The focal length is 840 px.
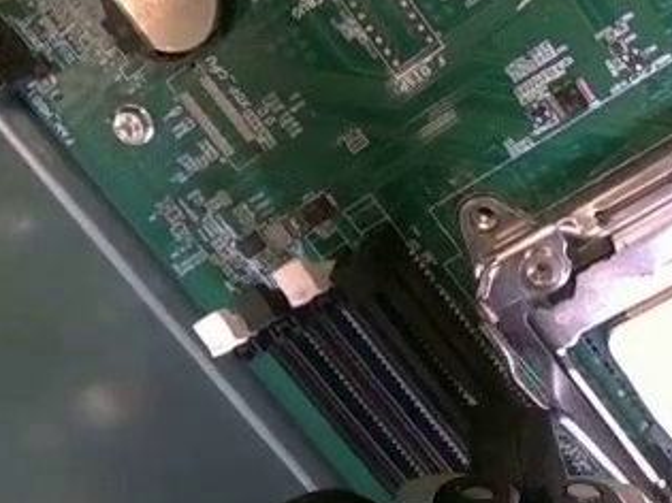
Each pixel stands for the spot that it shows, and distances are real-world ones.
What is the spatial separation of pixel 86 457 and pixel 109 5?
101mm

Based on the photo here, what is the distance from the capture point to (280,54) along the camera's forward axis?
0.153 metres

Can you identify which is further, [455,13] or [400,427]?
[400,427]

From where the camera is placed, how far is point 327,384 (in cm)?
17.5

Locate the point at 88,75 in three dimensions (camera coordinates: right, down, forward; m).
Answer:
(-0.047, -0.034, 0.165)

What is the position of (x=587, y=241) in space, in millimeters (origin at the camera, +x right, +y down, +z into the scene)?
(45, -2, 146)

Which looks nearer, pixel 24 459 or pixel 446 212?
pixel 446 212

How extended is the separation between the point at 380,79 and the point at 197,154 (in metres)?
0.040

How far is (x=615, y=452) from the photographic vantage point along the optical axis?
16.3 centimetres

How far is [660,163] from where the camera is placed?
0.451ft

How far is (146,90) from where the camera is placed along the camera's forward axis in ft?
0.536

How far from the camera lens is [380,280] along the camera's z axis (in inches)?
5.83

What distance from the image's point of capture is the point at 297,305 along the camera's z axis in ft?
0.502

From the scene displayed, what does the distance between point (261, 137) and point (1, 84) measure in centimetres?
4.8

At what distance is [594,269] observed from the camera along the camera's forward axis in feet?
0.479

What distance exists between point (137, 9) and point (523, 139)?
7.2cm

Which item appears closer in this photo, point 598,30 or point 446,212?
point 598,30

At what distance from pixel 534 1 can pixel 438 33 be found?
0.69 inches

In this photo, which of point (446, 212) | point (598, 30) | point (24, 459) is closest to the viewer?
point (598, 30)

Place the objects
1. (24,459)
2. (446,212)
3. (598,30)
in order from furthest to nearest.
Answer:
(24,459), (446,212), (598,30)

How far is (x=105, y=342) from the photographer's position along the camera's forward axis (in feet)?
0.594

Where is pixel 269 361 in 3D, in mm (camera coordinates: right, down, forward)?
(-13, 23, 180)
